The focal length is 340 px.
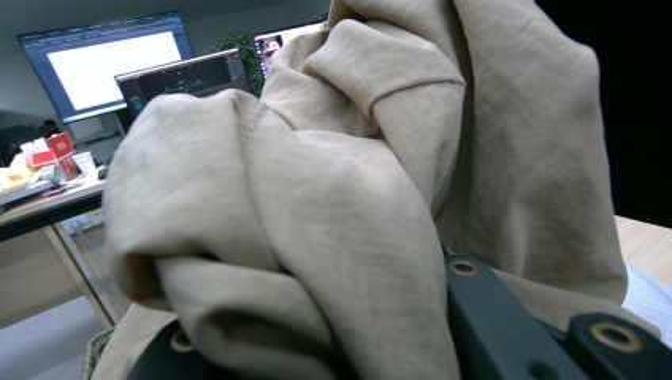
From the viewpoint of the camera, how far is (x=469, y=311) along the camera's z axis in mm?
63

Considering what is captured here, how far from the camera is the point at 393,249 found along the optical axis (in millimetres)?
62

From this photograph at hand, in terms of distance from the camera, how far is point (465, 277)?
7.2 cm

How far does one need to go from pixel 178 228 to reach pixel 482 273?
0.062 metres

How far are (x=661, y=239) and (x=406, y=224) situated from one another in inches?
28.03

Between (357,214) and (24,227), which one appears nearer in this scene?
(357,214)

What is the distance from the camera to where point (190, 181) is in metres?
0.060

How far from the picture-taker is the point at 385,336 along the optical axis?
58 mm

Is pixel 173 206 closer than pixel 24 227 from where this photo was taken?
Yes

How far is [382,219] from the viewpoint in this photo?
2.50 inches

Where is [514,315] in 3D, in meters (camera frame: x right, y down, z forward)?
(0.032, 0.023, 0.061)

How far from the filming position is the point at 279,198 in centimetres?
6.1

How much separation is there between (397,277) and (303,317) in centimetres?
1.8

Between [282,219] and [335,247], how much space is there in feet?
0.034

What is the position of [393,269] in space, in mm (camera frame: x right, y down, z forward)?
(11, 14, 61)

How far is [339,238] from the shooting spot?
0.199 ft

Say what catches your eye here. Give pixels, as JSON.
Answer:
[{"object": "small red box", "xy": [62, 146]}]

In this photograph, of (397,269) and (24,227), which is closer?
(397,269)
